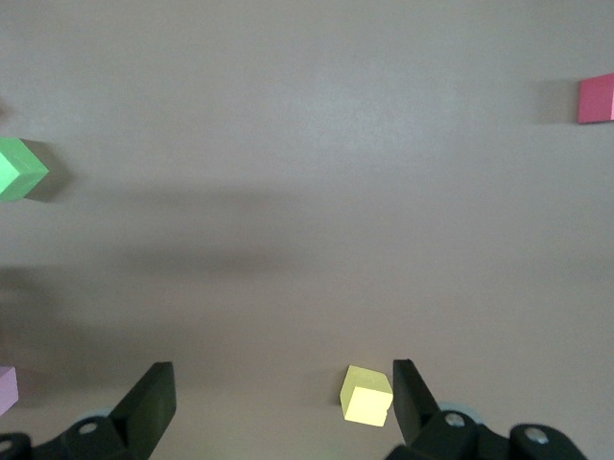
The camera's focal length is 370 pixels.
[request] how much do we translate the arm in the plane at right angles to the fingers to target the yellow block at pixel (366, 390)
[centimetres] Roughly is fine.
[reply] Right 10 centimeters, then down 22 centimeters
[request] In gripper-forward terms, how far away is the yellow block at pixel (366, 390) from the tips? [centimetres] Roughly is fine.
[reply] 37 centimeters
